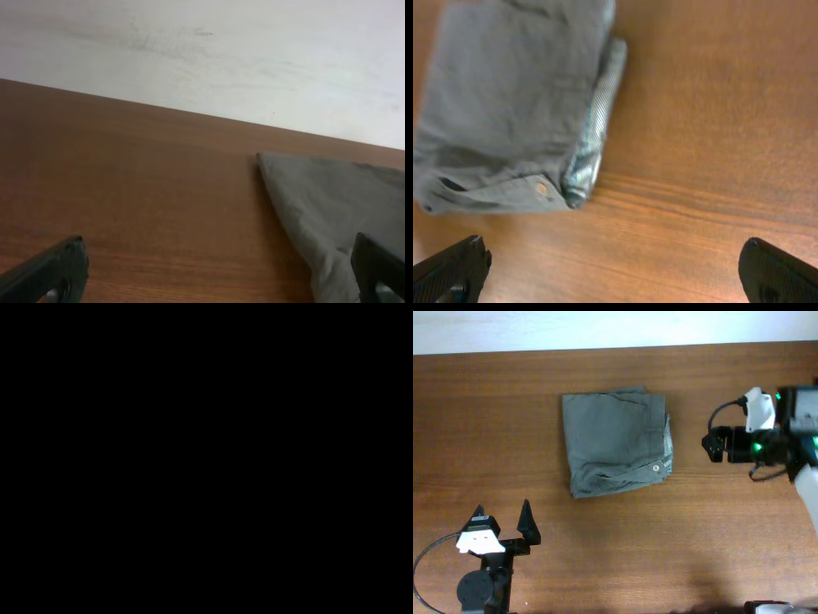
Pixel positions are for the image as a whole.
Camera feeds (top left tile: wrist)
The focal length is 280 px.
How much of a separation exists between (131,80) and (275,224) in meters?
0.426

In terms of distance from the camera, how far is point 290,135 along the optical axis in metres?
0.597

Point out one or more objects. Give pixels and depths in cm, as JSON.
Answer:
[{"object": "pale wall", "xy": [288, 50], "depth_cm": 53.9}]

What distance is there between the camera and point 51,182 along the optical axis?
357 mm

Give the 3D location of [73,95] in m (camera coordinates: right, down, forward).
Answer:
(-0.272, -0.118, 0.596)

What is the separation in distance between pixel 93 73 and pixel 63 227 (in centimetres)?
39.0

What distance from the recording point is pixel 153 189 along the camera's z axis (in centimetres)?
37.7

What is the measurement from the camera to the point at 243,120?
62.1 cm

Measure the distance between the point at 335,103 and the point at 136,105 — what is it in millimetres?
436

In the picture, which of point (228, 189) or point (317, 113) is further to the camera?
point (317, 113)

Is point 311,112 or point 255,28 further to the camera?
point 311,112

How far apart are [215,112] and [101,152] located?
0.903 feet

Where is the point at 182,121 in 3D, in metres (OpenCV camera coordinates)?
(-0.040, -0.062, 0.571)

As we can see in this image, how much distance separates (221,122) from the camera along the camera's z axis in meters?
0.593

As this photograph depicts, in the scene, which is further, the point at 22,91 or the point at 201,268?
the point at 22,91

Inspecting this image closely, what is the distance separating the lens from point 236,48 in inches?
21.43

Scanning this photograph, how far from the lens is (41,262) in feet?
0.246

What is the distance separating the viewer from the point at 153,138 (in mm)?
492
